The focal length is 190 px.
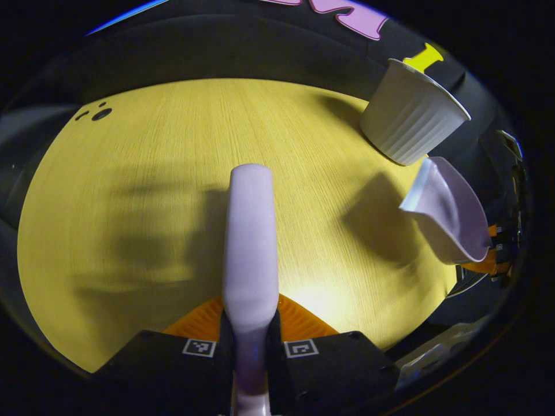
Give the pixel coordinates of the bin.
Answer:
(410, 115)

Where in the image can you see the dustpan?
[448, 214]

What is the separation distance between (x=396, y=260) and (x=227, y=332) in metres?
0.220

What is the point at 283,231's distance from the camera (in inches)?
6.97

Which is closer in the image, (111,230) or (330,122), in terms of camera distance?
(111,230)

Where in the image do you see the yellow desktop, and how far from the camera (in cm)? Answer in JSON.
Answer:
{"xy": [139, 190], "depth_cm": 15.4}

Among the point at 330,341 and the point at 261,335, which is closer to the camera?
the point at 330,341

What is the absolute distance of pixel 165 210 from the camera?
0.507 ft

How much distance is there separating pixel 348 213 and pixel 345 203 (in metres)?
0.014

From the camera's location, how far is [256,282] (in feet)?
0.319

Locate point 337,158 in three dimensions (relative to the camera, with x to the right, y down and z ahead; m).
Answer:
(0.086, -0.077, 0.241)

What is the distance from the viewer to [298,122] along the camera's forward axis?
0.840 feet

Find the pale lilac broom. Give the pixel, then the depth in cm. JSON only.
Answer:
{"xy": [250, 248], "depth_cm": 10.7}

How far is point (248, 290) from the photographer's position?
0.094 m

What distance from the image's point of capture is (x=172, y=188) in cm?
16.6

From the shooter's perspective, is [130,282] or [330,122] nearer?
[130,282]

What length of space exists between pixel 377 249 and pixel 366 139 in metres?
0.225

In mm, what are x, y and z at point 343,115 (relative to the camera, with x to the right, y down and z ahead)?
(140, -207, 312)

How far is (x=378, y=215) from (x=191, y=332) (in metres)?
0.241

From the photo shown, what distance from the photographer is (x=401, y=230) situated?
22.1 centimetres

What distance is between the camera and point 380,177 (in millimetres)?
255
